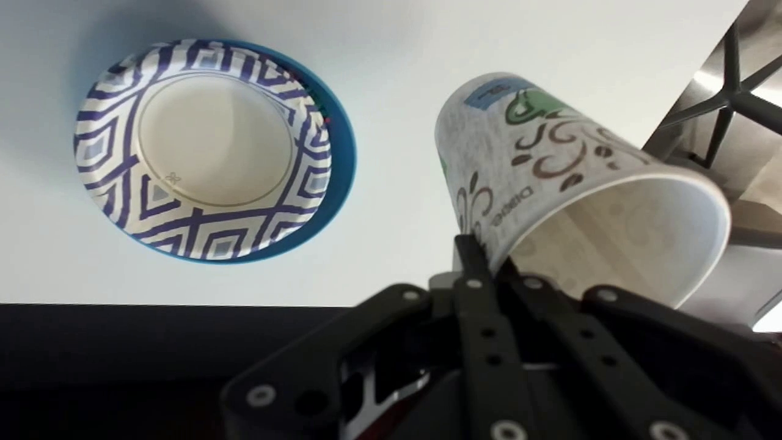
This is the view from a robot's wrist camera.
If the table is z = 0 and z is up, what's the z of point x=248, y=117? Its height is 4.6 cm.
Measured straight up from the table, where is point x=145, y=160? It's 4.4 cm up.
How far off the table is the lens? The camera is at 34.1 cm.
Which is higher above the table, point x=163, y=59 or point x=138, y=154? Point x=163, y=59 is higher.
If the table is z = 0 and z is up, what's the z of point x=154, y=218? It's 6.9 cm up.
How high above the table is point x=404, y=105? Its height is 0.0 cm.
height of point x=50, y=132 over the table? It's 0.0 cm up.
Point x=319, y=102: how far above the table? Its height is 6.2 cm.
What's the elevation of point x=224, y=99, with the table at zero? Its height is 4.4 cm.
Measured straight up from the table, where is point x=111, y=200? Its height is 7.6 cm.
